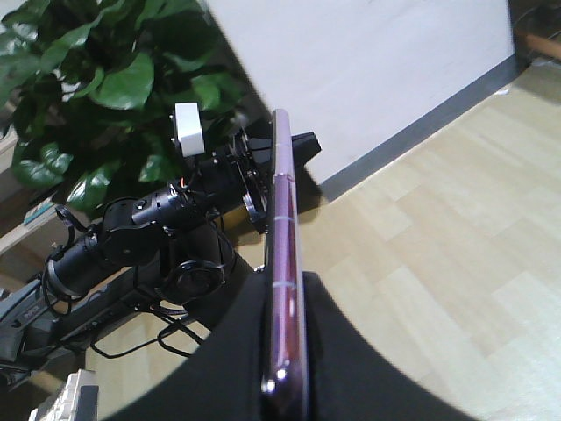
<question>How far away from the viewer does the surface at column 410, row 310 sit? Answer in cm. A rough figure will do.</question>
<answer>131 cm</answer>
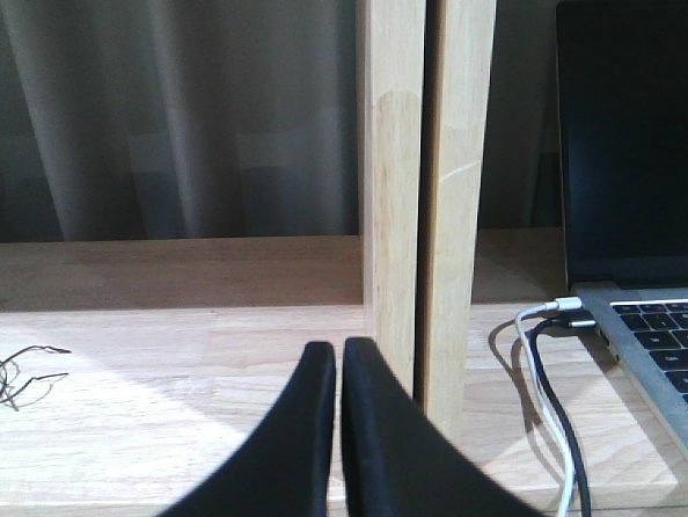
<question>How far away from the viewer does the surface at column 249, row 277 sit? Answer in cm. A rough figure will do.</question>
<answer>48 cm</answer>
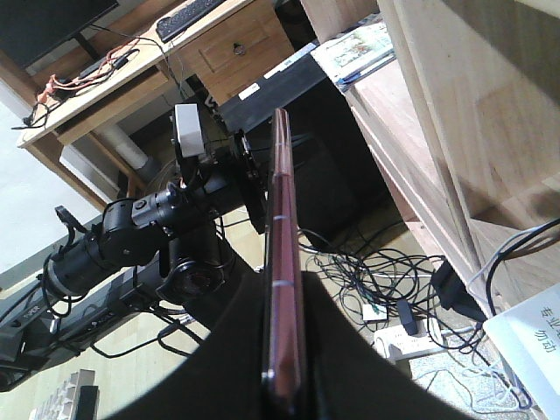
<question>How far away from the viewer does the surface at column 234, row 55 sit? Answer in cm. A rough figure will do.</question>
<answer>174 cm</answer>
